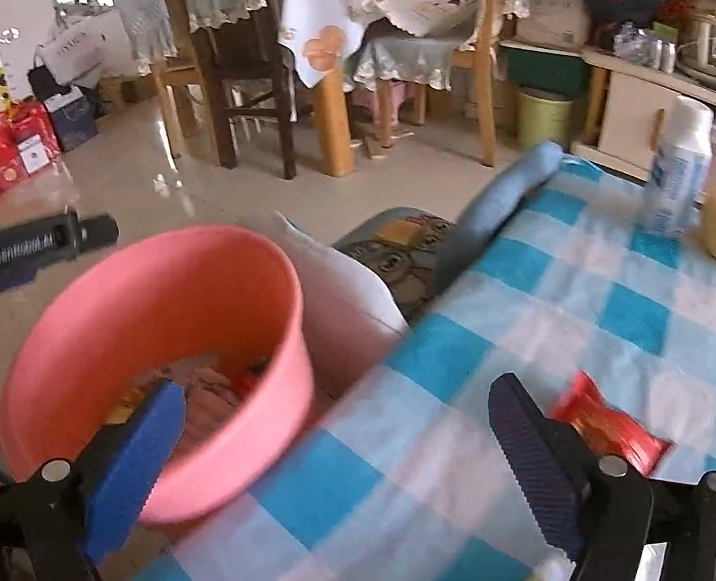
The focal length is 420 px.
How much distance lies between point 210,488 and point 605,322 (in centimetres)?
27.8

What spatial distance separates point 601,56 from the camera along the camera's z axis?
0.985 m

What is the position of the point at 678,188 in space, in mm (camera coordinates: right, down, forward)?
(296, -88, 293)

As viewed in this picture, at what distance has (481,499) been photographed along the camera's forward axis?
0.627 ft

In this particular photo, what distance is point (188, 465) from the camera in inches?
6.25

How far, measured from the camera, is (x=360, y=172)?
4.709 ft

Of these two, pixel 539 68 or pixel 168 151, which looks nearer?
pixel 539 68

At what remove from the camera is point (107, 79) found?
2511 millimetres

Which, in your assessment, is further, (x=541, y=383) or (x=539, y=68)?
(x=539, y=68)

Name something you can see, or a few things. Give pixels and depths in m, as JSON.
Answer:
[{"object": "counter", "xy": [576, 309], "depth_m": 0.280}, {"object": "checked tablecloth", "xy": [637, 322], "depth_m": 0.262}]

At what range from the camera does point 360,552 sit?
0.578ft

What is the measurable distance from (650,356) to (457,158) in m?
1.340

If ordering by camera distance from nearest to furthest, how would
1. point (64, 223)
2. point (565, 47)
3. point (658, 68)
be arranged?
point (64, 223), point (658, 68), point (565, 47)

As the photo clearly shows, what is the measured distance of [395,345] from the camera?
0.922 feet

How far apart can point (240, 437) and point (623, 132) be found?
140.7 cm

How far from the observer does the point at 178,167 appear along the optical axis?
1.692 meters

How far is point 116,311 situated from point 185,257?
0.251 feet

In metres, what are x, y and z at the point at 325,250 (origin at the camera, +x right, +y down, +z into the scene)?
(-0.025, -0.031, 0.326)
